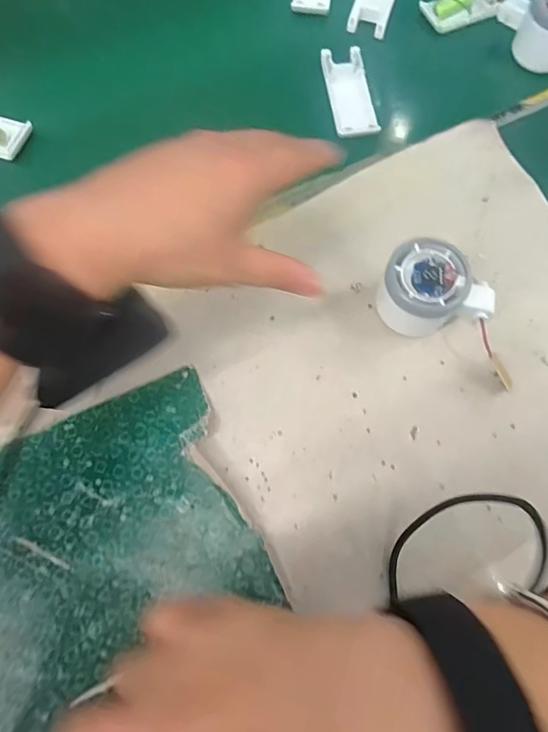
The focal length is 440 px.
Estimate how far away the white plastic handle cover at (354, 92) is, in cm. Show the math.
Edges: (328, 49), (351, 138)
Physical size: about 8.8 cm
Size in pixels = sqrt((351 - 328)^2 + (138 - 49)^2) = 92 px
Depth = focal length * physical size / size in pixels = 440 * 8.8 / 92 = 42.1 cm
